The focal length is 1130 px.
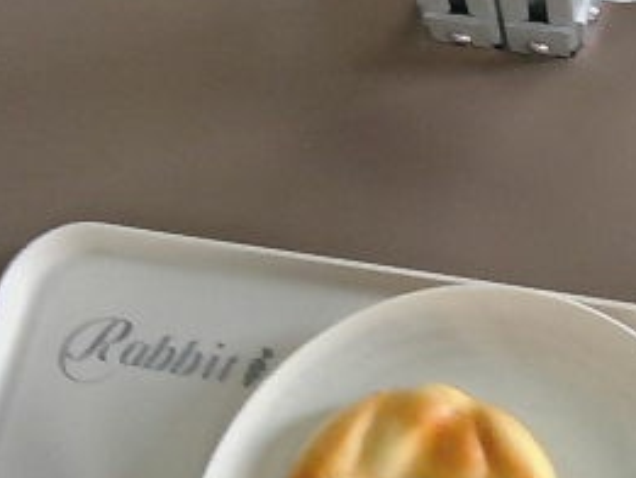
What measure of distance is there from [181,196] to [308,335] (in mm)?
86

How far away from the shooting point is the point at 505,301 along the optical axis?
406 mm

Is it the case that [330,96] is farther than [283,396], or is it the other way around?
[330,96]

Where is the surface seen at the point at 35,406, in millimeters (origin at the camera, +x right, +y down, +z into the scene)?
(-112, 66, 472)

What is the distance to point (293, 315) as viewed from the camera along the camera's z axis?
0.46m

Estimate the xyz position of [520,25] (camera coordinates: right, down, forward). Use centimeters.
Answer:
(8.0, -8.5, 44.1)

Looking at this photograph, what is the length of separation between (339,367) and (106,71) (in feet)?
0.61

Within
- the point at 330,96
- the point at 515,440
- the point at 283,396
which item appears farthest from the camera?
the point at 330,96

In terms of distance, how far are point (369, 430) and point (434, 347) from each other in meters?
0.04

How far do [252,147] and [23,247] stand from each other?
107mm

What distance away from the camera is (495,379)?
416 millimetres

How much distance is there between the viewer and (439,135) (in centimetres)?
46.4

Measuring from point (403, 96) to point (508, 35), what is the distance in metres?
0.05

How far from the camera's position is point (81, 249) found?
0.48m

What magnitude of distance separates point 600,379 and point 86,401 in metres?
0.20

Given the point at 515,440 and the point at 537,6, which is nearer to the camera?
the point at 515,440

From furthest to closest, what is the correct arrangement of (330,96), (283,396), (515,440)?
(330,96) → (283,396) → (515,440)

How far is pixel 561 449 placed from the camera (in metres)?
0.40

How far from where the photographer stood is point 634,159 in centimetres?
43.8

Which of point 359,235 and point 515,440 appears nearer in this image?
point 515,440

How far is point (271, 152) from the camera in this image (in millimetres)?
482

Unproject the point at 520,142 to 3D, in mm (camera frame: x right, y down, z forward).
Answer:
(82, -39, 453)

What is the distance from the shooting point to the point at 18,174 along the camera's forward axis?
512mm
